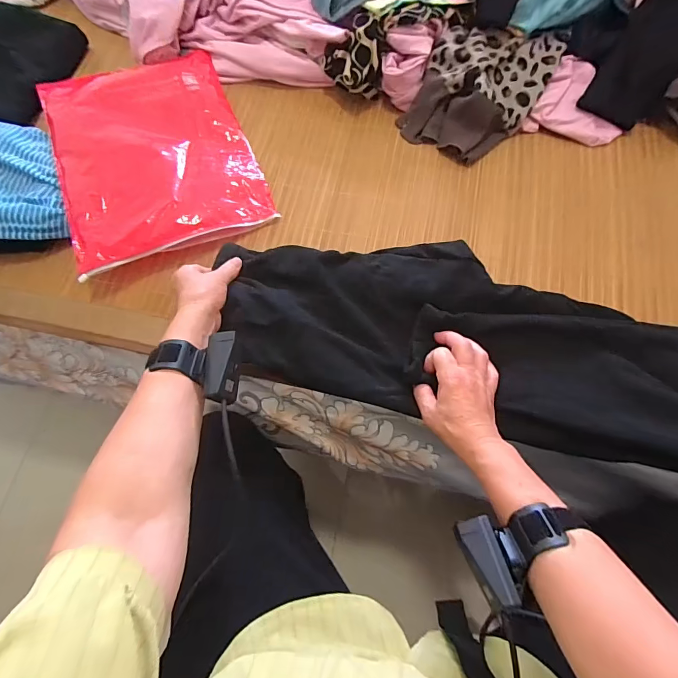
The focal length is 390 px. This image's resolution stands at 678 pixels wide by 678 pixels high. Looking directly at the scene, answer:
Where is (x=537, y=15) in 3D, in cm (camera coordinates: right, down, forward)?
(30.2, -49.6, 56.4)

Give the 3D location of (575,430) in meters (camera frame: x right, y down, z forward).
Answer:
(0.265, 0.099, 0.461)

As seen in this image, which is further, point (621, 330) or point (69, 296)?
point (69, 296)

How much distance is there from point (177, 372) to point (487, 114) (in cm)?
56.3

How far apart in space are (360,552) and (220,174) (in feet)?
2.793

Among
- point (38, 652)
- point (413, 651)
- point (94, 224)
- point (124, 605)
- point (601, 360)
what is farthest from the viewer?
point (94, 224)

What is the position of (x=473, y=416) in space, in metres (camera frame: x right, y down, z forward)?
(0.145, 0.080, 0.437)

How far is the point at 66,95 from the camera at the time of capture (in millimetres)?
593

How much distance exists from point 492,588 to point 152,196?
2.021ft

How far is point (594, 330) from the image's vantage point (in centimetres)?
48.7

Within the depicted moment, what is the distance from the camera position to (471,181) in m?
0.583

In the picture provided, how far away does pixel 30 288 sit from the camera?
22.32 inches

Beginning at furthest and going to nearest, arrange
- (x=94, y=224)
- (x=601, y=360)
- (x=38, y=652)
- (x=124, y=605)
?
(x=94, y=224) → (x=601, y=360) → (x=124, y=605) → (x=38, y=652)

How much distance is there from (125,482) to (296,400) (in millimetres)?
259

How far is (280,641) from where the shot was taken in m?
0.400

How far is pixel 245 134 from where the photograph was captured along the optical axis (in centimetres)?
62.0

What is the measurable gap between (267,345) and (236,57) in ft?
1.763

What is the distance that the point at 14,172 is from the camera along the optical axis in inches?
22.15

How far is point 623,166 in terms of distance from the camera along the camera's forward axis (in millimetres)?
588

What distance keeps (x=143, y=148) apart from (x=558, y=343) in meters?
0.654

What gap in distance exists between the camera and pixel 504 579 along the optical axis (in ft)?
1.151

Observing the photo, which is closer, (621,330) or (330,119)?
(621,330)

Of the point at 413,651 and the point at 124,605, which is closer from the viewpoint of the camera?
the point at 124,605
